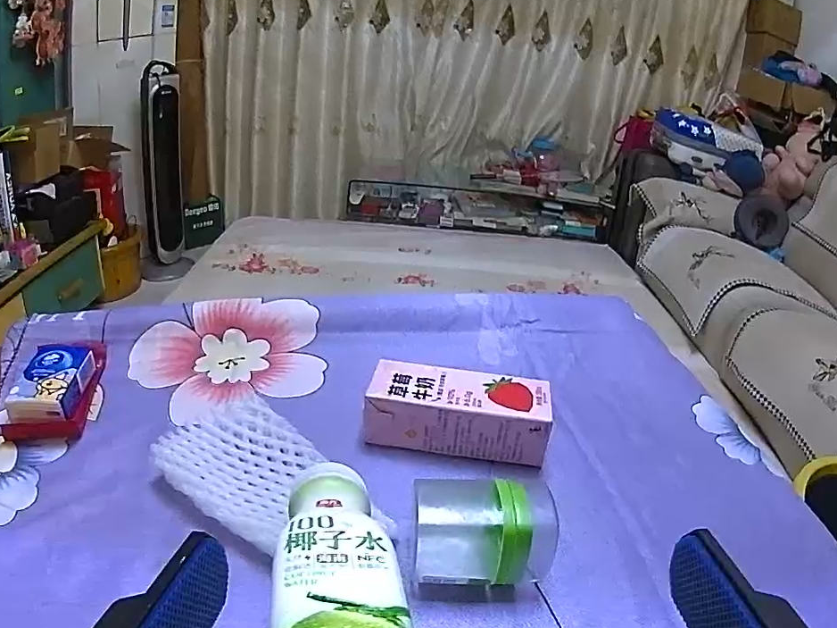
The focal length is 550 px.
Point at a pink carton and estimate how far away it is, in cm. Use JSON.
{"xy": [419, 407], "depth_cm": 35.1}
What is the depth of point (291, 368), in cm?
43.3
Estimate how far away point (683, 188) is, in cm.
204.0
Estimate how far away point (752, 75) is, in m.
2.078
